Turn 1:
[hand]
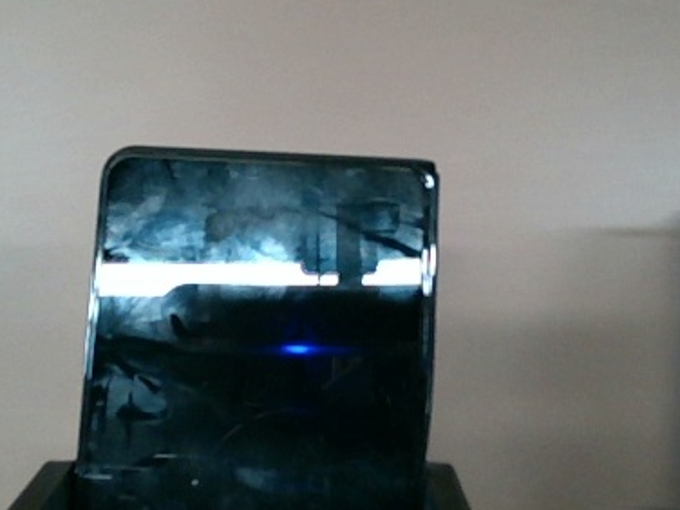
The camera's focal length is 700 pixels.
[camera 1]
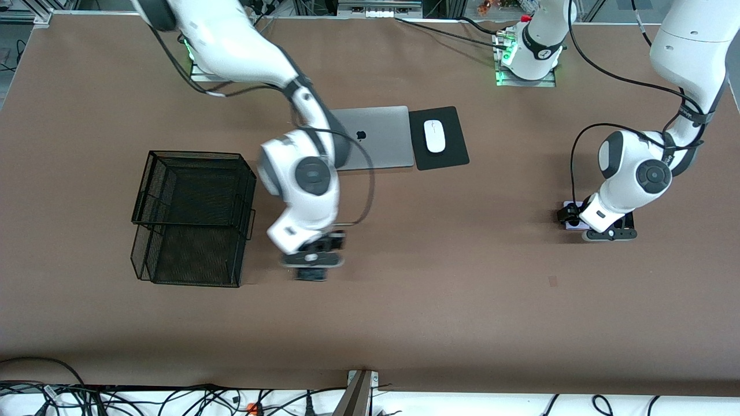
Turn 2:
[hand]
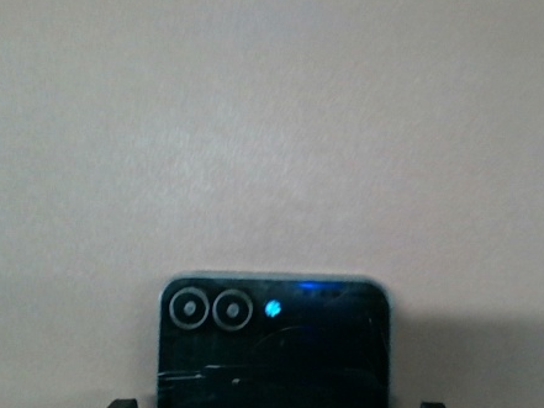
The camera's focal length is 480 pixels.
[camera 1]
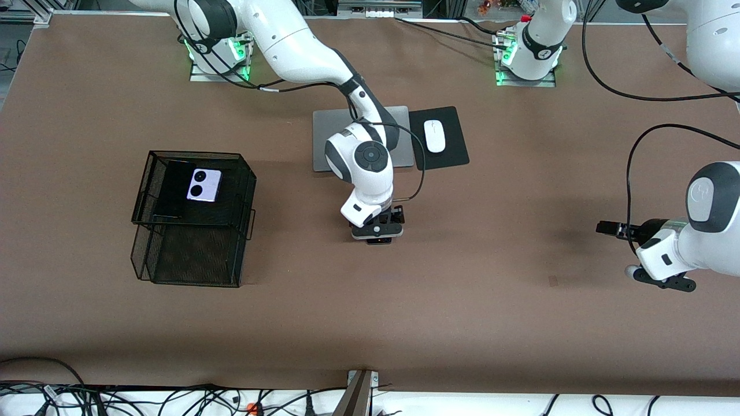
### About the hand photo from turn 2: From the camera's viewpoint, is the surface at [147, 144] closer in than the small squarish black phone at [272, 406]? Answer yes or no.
no

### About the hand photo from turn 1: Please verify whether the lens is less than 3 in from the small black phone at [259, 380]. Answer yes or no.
no

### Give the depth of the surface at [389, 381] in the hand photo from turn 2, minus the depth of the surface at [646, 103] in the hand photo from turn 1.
-7.0 in

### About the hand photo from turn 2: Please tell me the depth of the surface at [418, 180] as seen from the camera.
6.3 in

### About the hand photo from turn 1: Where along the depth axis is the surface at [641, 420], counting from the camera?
12.7 in

